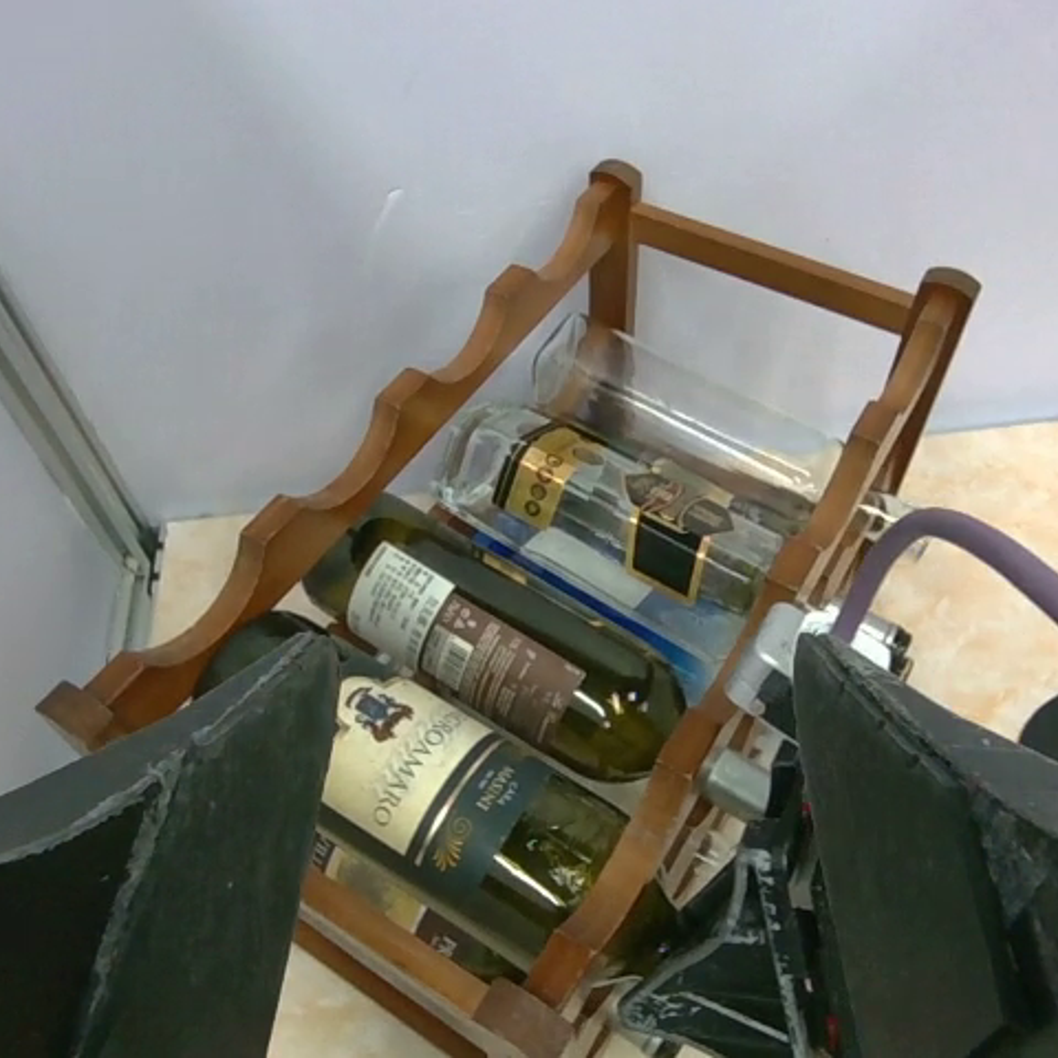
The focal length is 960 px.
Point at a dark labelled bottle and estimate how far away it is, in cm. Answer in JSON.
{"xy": [490, 640], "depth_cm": 46.2}
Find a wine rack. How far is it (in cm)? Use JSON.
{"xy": [362, 948], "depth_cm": 34.0}
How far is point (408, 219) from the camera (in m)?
0.595
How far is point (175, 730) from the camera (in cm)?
10.3
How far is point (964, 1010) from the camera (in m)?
0.085
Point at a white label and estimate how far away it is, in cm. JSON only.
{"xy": [400, 589], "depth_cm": 47.1}
